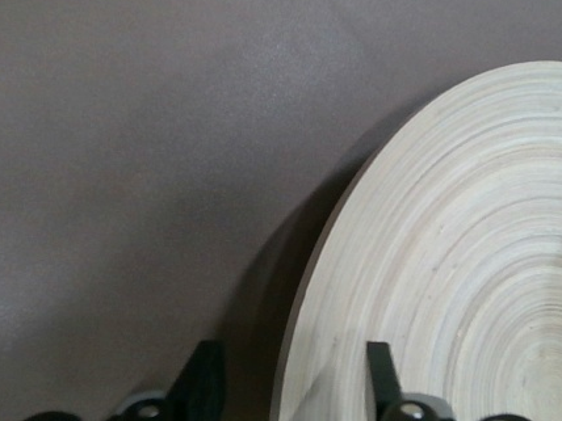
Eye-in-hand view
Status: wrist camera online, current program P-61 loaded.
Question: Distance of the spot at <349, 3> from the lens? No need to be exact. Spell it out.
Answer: two hundred twenty-nine millimetres

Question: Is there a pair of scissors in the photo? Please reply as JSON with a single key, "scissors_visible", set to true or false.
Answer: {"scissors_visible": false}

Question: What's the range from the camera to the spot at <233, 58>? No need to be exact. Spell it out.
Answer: two hundred three millimetres

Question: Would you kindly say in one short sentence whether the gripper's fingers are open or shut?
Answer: The gripper's fingers are open.

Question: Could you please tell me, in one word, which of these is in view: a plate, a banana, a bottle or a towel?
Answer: Plate

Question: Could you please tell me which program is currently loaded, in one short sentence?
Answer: The currently loaded program is P-61.

